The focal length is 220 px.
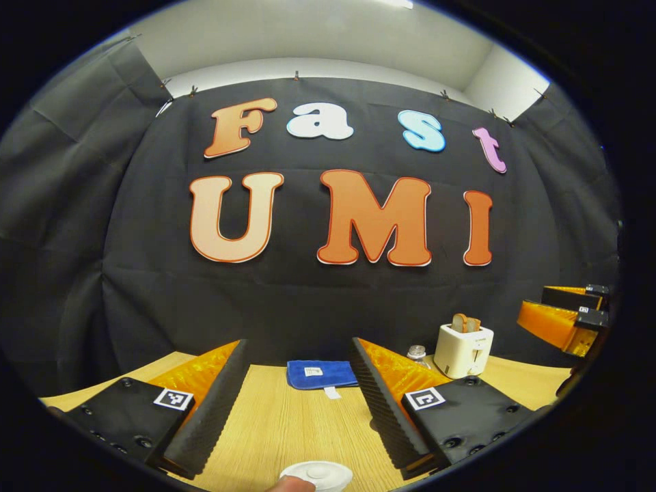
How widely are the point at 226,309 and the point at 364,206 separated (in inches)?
21.53

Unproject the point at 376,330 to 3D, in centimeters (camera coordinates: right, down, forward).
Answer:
(15.8, 29.6, 62.8)

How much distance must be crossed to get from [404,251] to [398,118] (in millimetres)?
597

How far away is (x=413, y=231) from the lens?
63.7 cm

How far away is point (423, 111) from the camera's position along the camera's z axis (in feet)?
2.383

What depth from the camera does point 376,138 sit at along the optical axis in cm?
68.4

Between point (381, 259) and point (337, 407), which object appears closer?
point (337, 407)

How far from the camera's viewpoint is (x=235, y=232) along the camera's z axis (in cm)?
61.5

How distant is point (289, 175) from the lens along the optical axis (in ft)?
2.120

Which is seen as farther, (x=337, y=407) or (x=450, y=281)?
(x=450, y=281)

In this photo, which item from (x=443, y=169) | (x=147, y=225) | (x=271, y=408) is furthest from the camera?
(x=443, y=169)

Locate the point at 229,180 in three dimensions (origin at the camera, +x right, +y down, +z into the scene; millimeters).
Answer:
(-308, -244, 622)

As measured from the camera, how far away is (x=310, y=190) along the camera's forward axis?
2.112ft

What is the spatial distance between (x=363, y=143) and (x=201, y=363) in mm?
785

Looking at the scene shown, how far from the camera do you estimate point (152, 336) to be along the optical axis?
504mm

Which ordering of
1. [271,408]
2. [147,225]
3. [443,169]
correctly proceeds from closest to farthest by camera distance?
[271,408], [147,225], [443,169]

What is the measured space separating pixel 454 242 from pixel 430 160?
342 mm

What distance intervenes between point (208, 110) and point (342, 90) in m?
0.573

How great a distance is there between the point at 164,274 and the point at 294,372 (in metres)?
0.540

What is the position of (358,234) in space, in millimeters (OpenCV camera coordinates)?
(90, -37, 634)

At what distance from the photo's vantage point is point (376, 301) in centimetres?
63.4

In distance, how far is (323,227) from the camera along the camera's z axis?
2.093 ft
